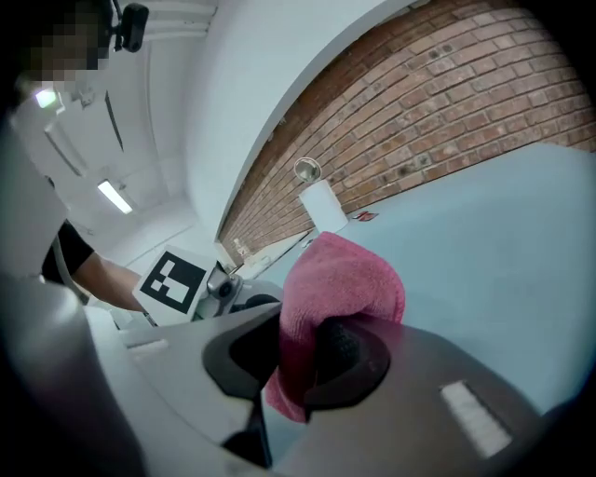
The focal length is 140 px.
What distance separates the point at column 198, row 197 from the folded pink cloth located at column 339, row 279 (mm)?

roughly 3132 millimeters

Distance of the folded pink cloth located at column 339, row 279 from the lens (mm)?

roughly 84 millimeters

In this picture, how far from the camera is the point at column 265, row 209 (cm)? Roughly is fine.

roughly 129 centimeters

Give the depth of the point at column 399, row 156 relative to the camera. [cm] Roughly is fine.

roughly 46 centimeters

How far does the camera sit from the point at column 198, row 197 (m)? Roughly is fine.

roughly 2.36 meters

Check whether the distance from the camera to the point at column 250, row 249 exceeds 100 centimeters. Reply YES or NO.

YES

